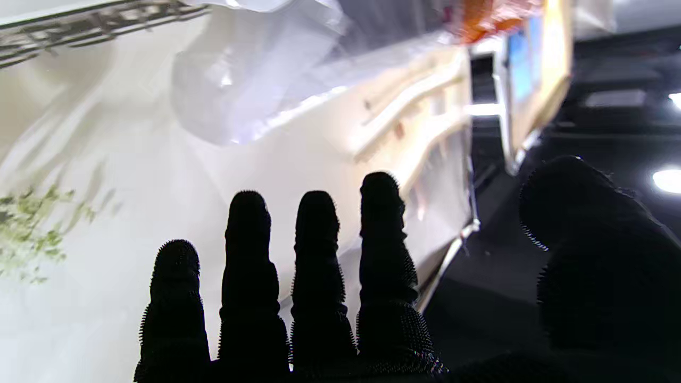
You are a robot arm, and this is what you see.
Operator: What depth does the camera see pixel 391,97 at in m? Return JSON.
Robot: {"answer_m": 0.830}
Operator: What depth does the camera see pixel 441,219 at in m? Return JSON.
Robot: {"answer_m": 1.037}
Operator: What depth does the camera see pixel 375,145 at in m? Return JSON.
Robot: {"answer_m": 0.779}
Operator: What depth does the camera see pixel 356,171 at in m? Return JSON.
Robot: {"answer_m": 0.730}
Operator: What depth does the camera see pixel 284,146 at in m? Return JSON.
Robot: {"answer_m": 0.594}
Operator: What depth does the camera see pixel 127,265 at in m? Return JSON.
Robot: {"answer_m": 0.404}
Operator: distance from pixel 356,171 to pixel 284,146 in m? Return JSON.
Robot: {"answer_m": 0.213}
